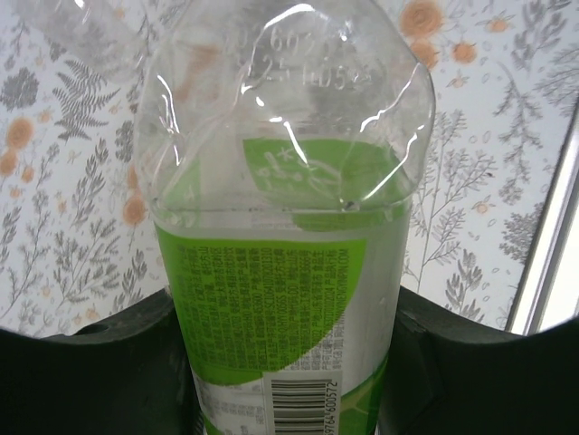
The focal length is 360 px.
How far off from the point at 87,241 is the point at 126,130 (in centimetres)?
13.3

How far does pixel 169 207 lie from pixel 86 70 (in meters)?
0.466

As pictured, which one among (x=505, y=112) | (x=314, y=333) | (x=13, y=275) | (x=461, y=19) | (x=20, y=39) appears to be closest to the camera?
(x=314, y=333)

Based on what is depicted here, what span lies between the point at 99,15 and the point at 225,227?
0.507 metres

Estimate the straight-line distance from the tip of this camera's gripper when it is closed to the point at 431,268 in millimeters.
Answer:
205

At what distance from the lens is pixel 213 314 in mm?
68

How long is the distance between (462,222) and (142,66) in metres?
0.383

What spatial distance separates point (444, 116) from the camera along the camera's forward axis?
32.4 centimetres

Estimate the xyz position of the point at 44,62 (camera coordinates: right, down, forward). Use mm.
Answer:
(-309, -200, 449)

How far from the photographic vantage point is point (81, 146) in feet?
1.364

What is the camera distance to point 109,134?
0.409 meters

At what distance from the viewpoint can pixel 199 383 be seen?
0.083 meters

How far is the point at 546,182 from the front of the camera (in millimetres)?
297

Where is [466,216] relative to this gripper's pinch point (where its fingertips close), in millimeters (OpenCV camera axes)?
(156, -21, 159)

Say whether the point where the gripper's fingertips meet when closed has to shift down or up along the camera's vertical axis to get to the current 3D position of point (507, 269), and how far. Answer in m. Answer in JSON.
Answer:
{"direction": "down", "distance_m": 0.024}

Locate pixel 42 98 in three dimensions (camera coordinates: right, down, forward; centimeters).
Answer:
(-30.7, -15.1, 44.1)

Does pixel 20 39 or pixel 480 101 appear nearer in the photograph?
pixel 480 101

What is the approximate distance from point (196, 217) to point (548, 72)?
37.2 cm

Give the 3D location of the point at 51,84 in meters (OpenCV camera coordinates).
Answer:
(-0.295, -0.168, 0.441)

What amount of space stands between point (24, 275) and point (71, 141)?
0.165 m

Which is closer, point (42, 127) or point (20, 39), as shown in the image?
point (42, 127)

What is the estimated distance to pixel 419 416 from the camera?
2.79 inches

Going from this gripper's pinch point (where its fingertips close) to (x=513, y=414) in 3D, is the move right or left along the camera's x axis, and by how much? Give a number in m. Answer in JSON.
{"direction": "right", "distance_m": 0.028}

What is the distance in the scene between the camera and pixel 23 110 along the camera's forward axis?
0.446 metres

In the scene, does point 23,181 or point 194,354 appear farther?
point 23,181

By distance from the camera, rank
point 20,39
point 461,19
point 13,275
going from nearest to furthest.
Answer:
point 461,19 → point 13,275 → point 20,39

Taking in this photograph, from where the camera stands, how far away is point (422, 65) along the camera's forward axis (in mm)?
334
